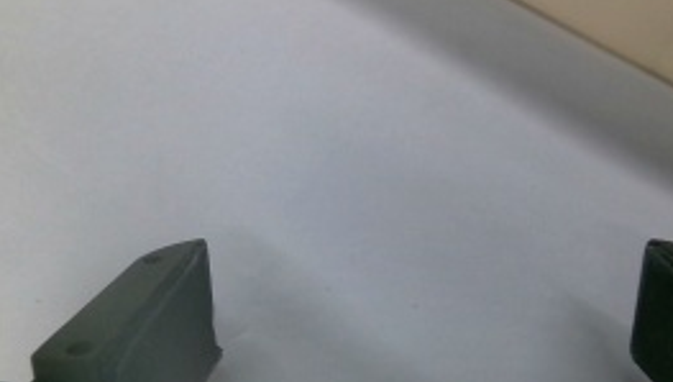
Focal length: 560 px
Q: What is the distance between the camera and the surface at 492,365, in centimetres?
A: 10.1 centimetres.
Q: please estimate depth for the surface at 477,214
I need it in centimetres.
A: 11.7 centimetres.
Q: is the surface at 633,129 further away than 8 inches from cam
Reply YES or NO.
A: NO.
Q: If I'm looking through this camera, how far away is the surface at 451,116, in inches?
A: 5.1 inches.
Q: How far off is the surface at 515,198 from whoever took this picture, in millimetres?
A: 119 millimetres.
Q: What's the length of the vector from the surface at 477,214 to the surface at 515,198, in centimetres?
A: 0.9 centimetres.
